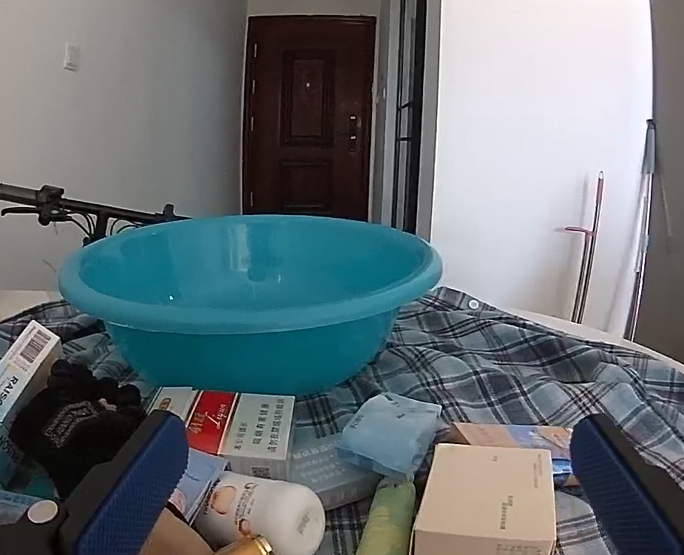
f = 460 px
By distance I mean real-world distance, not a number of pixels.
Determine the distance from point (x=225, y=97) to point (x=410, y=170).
The Euclidean distance from point (x=225, y=97) to point (x=410, y=170) measures 1.72 m.

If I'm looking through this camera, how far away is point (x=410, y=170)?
Seen from the camera, point (x=410, y=170) lies at a depth of 2.67 m.

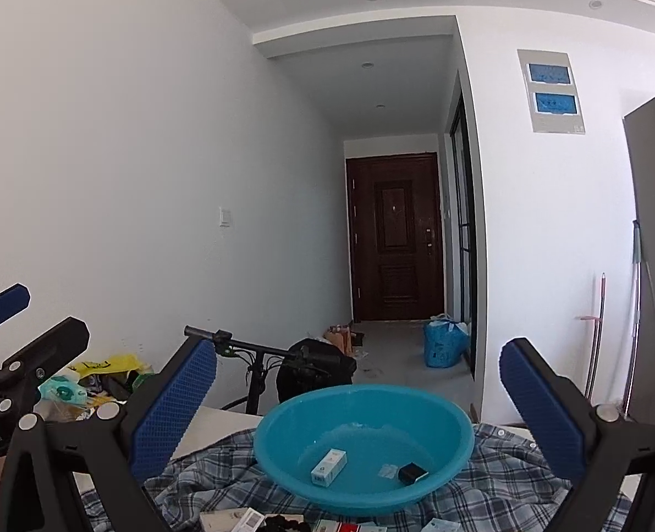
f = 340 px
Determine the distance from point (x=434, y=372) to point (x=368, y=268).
The Euclidean distance from point (x=434, y=372) to point (x=368, y=268) measures 2.03 m.

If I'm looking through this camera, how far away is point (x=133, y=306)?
Seen from the camera, point (x=133, y=306) lies at a depth of 1.01 m.

